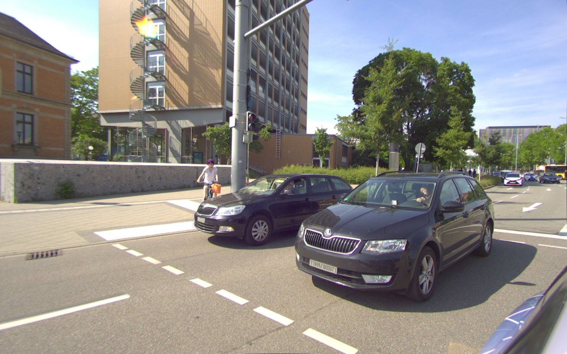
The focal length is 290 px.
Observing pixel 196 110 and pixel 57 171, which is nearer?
pixel 57 171

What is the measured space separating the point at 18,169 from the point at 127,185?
13.6 ft

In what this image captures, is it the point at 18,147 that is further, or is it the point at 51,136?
the point at 51,136

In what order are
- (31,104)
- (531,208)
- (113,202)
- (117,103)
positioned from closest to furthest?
(113,202) < (531,208) < (31,104) < (117,103)

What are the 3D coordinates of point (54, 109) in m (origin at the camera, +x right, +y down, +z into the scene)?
(-20.81, -5.71, 27.13)

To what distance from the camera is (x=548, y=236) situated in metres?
6.64

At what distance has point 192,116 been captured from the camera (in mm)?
33837

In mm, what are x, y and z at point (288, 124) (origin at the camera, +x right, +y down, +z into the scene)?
(1792, -9545, 58722)

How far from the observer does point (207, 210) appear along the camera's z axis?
20.1 ft

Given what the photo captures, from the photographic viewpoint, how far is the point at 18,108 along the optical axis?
961 inches

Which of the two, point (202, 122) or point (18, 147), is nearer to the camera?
point (18, 147)

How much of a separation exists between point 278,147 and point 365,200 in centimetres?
3009

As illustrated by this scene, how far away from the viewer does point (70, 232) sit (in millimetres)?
6745

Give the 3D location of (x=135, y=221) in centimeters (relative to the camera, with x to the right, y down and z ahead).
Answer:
(-392, 126, 798)

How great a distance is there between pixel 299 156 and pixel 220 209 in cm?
2903

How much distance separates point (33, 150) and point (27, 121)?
8.47 ft

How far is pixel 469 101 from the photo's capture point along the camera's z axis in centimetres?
3703

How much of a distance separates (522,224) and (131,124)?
38.7 m

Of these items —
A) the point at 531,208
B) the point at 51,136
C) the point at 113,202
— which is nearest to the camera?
the point at 113,202

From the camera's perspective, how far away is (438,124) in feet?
133

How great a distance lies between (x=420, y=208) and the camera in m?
3.93

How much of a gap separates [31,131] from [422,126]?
45.3 m

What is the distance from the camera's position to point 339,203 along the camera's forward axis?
455 centimetres
